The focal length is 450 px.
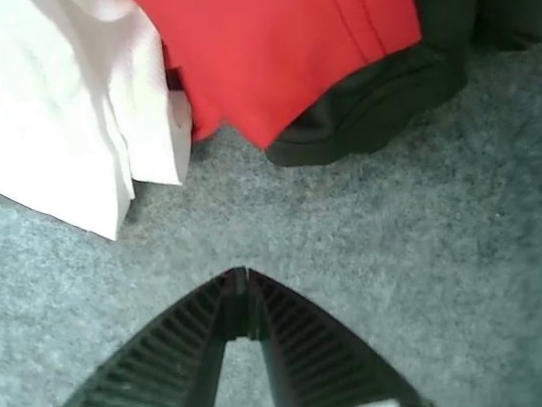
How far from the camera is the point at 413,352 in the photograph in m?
0.189

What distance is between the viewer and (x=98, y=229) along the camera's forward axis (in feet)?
0.558

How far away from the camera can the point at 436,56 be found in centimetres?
14.5

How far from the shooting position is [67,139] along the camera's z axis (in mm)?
143

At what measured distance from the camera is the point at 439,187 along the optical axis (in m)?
0.176

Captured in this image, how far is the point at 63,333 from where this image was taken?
0.623 ft

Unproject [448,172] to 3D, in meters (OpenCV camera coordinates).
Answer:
(0.068, -0.012, 0.175)

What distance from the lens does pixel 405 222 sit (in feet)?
0.588

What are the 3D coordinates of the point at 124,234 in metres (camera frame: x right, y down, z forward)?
(-0.060, 0.013, 0.183)

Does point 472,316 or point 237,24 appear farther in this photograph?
point 472,316

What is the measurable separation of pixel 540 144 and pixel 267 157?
0.334ft

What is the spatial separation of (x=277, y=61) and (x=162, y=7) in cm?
3.2

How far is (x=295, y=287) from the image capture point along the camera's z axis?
186 millimetres

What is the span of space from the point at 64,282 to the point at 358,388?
0.144 m

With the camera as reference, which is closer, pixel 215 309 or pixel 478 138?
pixel 215 309

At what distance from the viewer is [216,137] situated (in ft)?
0.574

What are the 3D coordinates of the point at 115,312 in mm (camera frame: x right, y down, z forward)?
(-65, 46, 189)

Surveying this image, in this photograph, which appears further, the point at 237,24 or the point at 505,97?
the point at 505,97

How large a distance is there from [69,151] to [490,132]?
15.0cm

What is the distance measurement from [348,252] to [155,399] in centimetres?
11.5

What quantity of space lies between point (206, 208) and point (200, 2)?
8.7 cm
